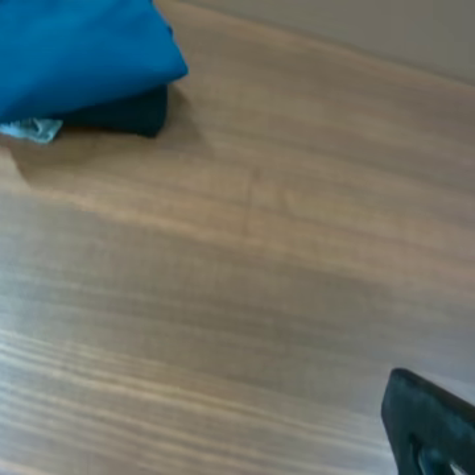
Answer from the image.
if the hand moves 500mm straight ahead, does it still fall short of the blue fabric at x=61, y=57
No.

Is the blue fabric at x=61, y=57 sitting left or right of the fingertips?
Left.

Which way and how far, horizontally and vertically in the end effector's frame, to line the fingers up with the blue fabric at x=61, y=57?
Left by 97mm, up by 52mm.

